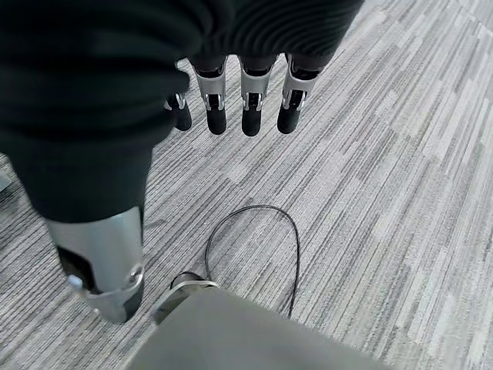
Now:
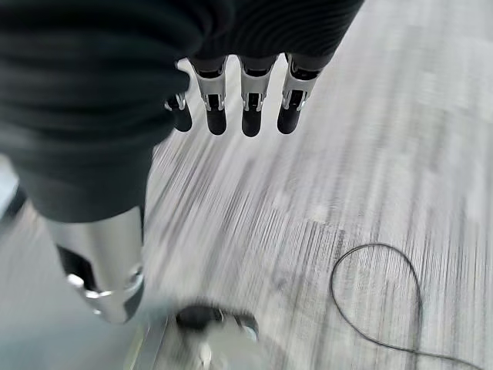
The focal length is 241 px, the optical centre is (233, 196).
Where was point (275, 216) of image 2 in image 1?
[188, 157]
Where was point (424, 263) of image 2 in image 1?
[317, 258]
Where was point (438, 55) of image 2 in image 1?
[407, 83]
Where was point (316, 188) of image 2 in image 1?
[244, 148]
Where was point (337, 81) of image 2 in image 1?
hidden
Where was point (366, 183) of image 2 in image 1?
[294, 164]
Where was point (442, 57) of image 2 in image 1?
[410, 86]
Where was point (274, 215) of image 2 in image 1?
[187, 156]
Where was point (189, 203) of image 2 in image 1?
hidden
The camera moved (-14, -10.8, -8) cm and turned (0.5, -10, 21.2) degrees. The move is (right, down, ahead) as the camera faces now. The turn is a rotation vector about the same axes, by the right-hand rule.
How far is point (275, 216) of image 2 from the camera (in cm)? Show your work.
Match in image 1: (188, 157)
Lens distortion: small
With the camera's turn undone = (188, 157) rotated by (-0.5, 10, -21.2) degrees = (219, 171)
Shift in x = 219 - 275 = -56 px
Pixels from centre = 219 - 233 = -14 px
Depth = (focal length × move right - pixels from centre × move ahead) / shift = (241 × (-14) - (-14) × (-8)) / (-56) = (-3374 - 112) / (-56) = -3486 / (-56) = 62.2 cm
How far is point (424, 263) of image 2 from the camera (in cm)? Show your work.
Match in image 1: (317, 258)
Lens distortion: small
With the camera's turn undone = (317, 258) rotated by (-0.5, 10, -21.2) degrees = (387, 220)
Shift in y = 220 - 263 = -43 px
Pixels from centre = 220 - 196 = 24 px
Depth = (focal length × move down - pixels from centre × move ahead) / shift = (241 × (-10.8) - 24 × (-8)) / (-43) = (-2602.8 - (-192)) / (-43) = -2410.8 / (-43) = 56.1 cm
